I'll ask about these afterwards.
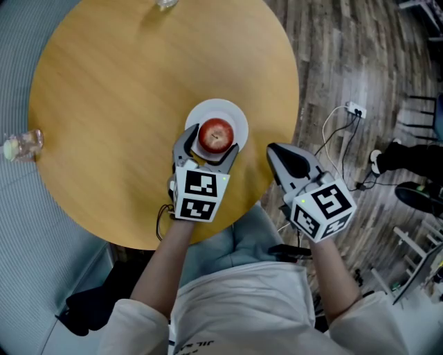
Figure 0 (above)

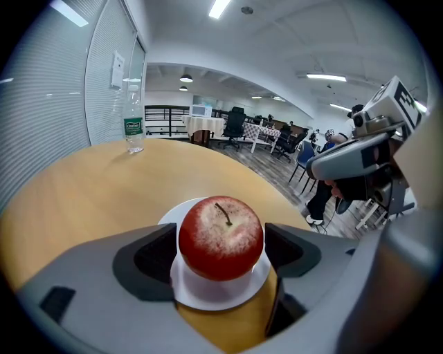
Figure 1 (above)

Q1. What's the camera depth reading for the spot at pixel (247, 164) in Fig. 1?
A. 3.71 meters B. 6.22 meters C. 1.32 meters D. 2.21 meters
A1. D

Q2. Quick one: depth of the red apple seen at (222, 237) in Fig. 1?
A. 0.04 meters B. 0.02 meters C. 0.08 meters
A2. C

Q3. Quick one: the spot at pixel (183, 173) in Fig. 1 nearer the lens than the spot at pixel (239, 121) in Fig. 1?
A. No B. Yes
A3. B

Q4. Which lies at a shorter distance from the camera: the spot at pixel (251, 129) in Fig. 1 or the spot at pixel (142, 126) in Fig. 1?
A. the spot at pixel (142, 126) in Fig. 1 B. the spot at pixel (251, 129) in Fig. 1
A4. A

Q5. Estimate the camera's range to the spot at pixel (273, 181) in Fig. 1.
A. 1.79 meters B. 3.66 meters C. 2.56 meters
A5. A

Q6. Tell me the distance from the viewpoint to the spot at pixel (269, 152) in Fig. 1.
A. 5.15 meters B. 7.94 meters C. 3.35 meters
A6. C

